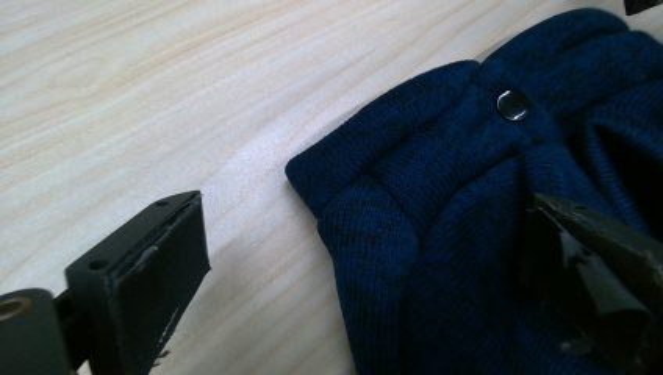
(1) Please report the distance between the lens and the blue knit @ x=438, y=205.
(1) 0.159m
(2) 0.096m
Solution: 2
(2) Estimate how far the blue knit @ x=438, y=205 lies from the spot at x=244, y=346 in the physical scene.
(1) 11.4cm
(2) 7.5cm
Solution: 2
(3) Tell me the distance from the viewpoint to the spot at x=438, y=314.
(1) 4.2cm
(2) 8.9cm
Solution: 2
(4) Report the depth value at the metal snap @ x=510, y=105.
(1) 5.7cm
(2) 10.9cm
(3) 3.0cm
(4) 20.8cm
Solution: 2
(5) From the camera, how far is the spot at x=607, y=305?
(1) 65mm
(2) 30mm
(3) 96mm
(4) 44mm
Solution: 1
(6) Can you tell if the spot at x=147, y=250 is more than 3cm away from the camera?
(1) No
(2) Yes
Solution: 2
